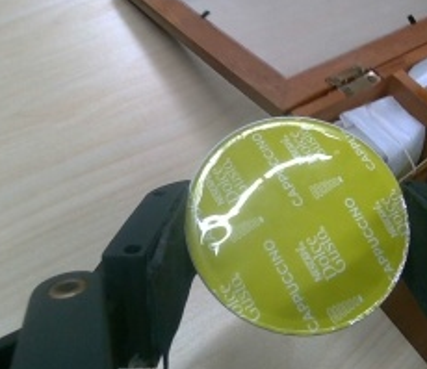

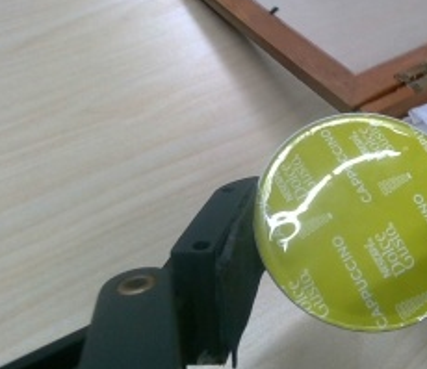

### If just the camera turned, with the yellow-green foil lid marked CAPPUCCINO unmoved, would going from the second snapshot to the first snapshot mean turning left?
No

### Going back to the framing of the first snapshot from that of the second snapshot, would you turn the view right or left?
Right

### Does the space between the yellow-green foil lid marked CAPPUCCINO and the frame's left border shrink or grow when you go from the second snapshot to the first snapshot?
Shrink

